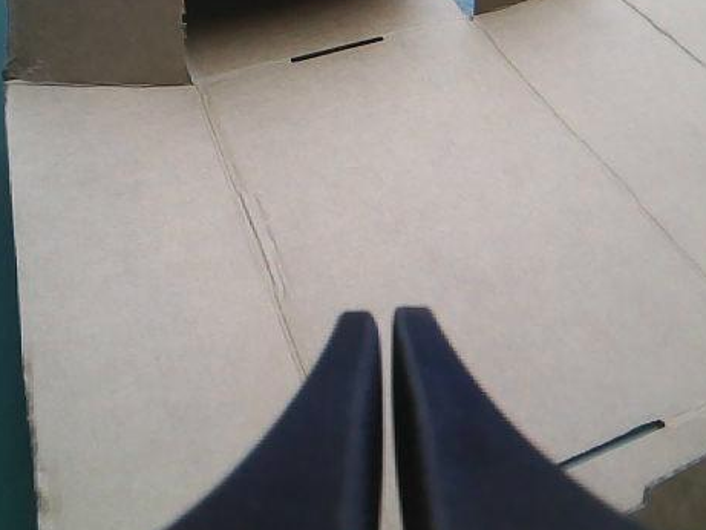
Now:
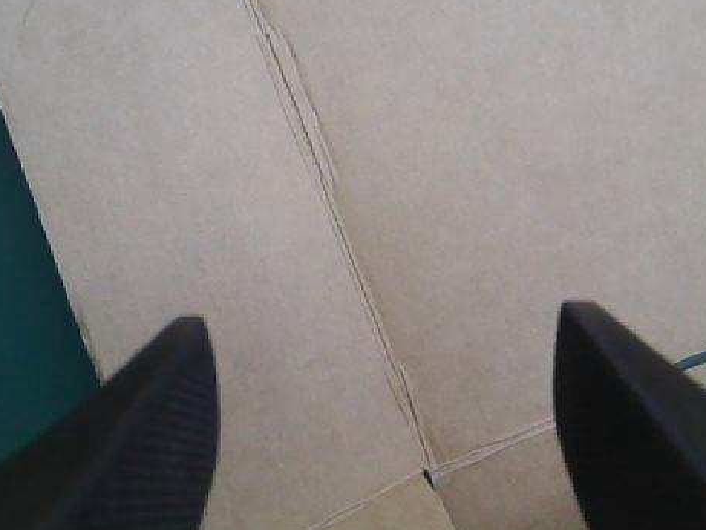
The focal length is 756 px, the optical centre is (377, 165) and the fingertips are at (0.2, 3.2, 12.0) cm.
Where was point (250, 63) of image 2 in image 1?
[224, 209]
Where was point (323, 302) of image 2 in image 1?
[263, 382]
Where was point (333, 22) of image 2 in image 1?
[294, 187]
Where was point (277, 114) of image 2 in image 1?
[242, 244]
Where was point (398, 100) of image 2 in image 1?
[344, 233]
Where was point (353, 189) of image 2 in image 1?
[301, 294]
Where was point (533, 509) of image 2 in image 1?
out of view
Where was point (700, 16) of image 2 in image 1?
[583, 178]
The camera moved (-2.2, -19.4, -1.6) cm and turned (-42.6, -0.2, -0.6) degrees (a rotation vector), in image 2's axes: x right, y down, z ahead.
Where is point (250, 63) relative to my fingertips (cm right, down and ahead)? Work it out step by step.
In image 1: (224, 209)
Lens distortion: small
With the camera's turn undone = (224, 209) rotated by (42.6, 0.2, 0.6) degrees = (186, -455)
Shift in y = -455 - 63 = -518 px
Pixels from centre = -455 - 165 = -620 px
Depth = (focal length * move down - pixels from centre * move ahead) / shift = (756 * (-19.4) - (-620) * (-1.6)) / (-518) = (-14666.4 - 992) / (-518) = -15658.4 / (-518) = 30.2 cm
Right of the camera = (x - centre x) * depth / focal length = (250 - 377) * 30.2 / 756 = -5.1 cm
Down from the camera = (y - centre y) * depth / focal length = (63 - 165) * 30.2 / 756 = -4.1 cm
Offset = (right, down, depth) - fingertips = (-5.1, -4.1, 30.2) - (0.2, 3.2, 12.0) = (-5.3, -7.3, 18.2) cm
Is that point where the fingertips would close? no
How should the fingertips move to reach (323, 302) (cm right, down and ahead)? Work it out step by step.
In image 1: (263, 382)
Lens distortion: small
With the camera's turn undone = (263, 382) rotated by (42.6, 0.2, 0.6) degrees = (258, -215)
Shift in y = -215 - 302 = -517 px
Pixels from centre = -215 - 165 = -380 px
Depth = (focal length * move down - pixels from centre * move ahead) / shift = (756 * (-19.4) - (-380) * (-1.6)) / (-517) = (-14666.4 - 608) / (-517) = -15274.4 / (-517) = 29.5 cm
Right of the camera = (x - centre x) * depth / focal length = (323 - 377) * 29.5 / 756 = -2.1 cm
Down from the camera = (y - centre y) * depth / focal length = (302 - 165) * 29.5 / 756 = 5.3 cm
Offset = (right, down, depth) - fingertips = (-2.1, 5.3, 29.5) - (0.2, 3.2, 12.0) = (-2.3, 2.1, 17.5) cm
Is that point where the fingertips would close? no
